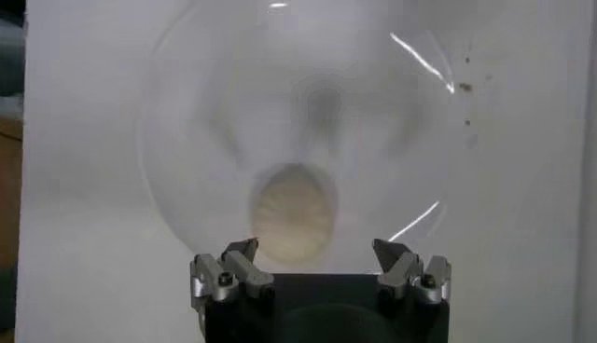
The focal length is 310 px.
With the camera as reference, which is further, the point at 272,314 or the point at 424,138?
the point at 424,138

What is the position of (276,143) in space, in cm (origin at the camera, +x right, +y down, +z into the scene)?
(-2.6, -3.0, 30.9)

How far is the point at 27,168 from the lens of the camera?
28.8cm

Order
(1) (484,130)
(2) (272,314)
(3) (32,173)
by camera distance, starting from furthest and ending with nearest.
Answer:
1. (1) (484,130)
2. (3) (32,173)
3. (2) (272,314)

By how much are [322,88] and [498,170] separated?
0.217 m

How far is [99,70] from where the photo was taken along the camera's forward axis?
0.952 ft

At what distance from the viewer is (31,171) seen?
288 mm

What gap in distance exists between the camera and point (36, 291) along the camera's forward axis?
0.292 meters

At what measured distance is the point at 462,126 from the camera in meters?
0.330

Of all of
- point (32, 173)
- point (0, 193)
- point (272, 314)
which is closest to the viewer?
point (272, 314)

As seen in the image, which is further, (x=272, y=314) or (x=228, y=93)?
(x=228, y=93)

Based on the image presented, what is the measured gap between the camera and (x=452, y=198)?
0.333 meters

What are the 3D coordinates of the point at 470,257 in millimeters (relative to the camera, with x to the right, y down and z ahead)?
(189, 95, 339)

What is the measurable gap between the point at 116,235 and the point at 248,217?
0.425 ft

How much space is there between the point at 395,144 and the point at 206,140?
7.65 inches

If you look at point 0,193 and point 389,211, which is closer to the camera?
point 389,211

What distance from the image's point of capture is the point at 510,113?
1.108 feet

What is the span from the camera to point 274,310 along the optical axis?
0.138 metres

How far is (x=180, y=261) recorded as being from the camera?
11.94 inches

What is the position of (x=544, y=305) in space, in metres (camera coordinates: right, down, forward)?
(0.283, 0.155, 0.354)

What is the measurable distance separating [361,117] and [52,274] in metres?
0.341

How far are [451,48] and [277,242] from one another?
277mm

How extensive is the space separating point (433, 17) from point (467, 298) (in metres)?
0.311
